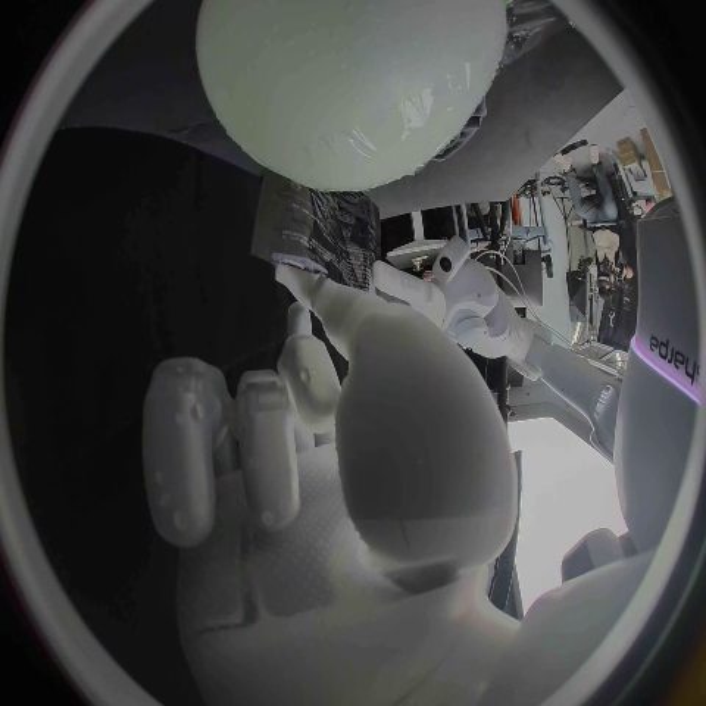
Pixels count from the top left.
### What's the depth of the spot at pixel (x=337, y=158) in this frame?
0.07 m.

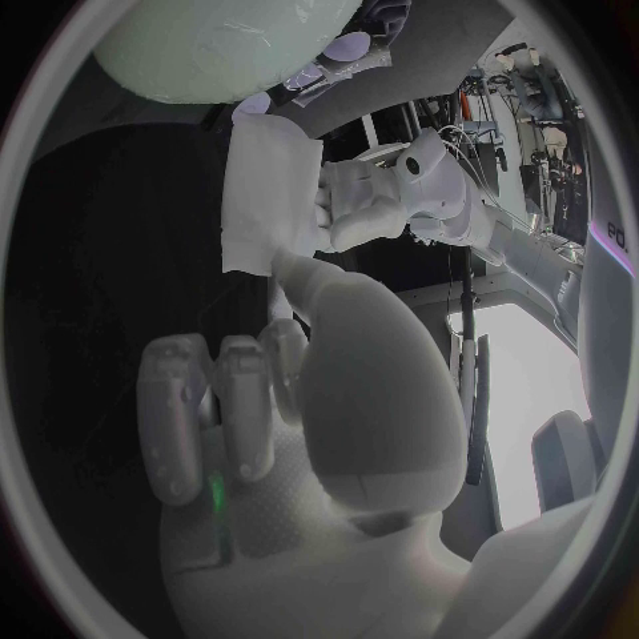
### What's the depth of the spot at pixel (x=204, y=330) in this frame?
0.54 m.

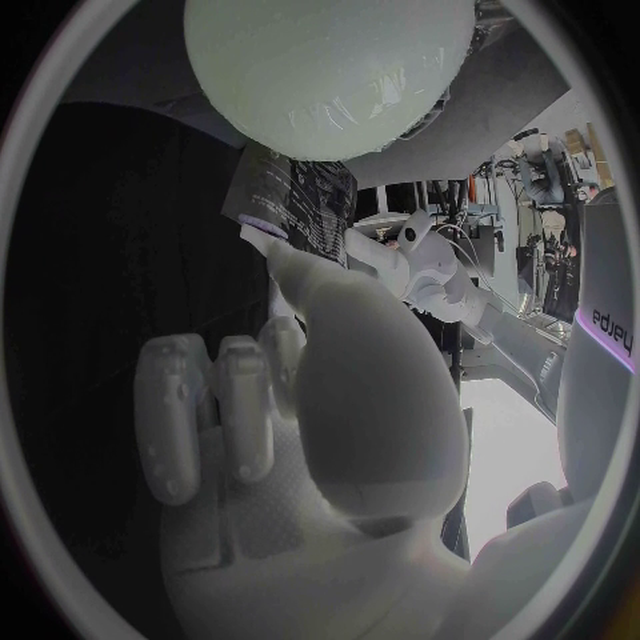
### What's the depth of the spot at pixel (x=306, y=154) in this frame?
0.09 m.

